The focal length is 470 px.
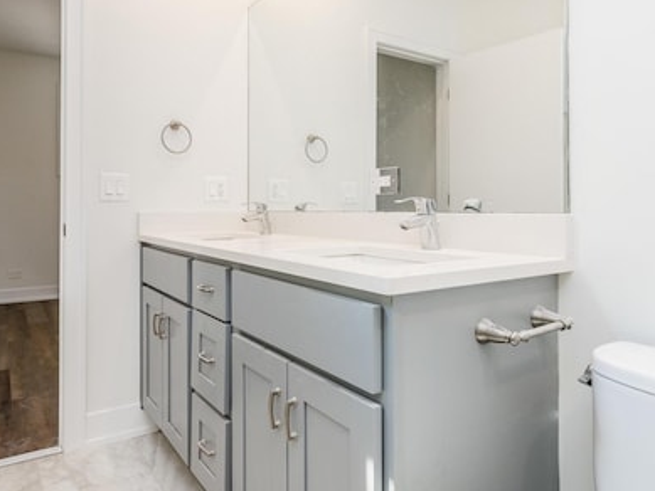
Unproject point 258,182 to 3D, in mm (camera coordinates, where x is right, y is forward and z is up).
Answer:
(-324, 2118, 293)

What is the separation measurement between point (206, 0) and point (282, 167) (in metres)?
0.84

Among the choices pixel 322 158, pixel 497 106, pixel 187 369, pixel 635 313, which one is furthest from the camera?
pixel 322 158

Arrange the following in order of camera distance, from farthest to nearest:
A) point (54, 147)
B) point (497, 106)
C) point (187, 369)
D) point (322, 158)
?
point (54, 147) > point (322, 158) > point (187, 369) > point (497, 106)

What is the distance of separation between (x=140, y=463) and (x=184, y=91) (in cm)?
149

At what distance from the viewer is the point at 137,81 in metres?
1.83

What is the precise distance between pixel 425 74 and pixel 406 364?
0.95m

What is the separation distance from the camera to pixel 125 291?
1.87 m

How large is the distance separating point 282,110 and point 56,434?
1.64 m

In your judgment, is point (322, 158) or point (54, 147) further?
point (54, 147)

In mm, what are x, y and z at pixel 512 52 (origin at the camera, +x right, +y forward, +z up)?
(467, 1220, 496)

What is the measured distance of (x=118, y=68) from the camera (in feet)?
5.83

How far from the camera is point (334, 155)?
5.92 ft

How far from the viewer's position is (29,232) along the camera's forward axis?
423 cm

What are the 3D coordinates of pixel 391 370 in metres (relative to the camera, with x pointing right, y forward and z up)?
(0.10, 0.82, -0.20)

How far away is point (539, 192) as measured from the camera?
1.17 meters

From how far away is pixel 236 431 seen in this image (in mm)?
1239

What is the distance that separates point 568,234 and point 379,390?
23.0 inches

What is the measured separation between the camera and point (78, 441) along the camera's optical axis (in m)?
1.79

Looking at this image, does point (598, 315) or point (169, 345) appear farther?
point (169, 345)

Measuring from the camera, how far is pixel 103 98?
1746 mm

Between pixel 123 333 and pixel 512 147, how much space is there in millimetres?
1574

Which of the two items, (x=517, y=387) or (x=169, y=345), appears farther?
(x=169, y=345)
